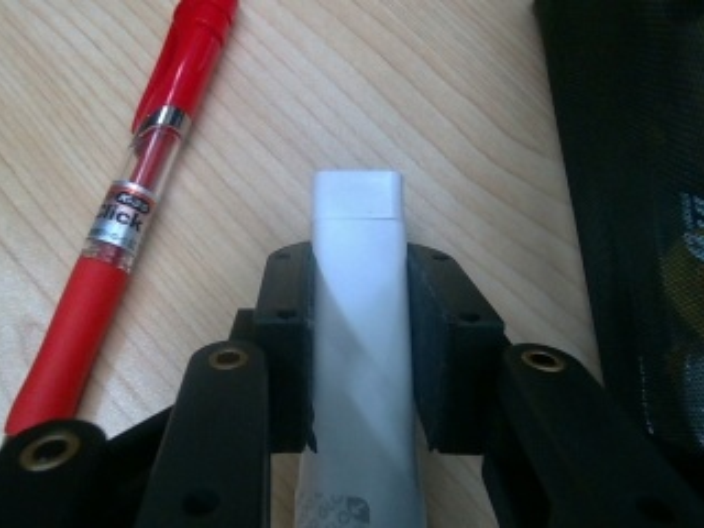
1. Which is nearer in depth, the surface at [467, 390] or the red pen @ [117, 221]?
the surface at [467, 390]
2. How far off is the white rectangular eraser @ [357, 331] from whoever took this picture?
about 9 cm
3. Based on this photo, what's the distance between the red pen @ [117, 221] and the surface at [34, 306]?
about 3 cm
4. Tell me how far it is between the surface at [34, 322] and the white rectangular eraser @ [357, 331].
about 8 cm
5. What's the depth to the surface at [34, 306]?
about 11 cm
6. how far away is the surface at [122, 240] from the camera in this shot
about 10 cm
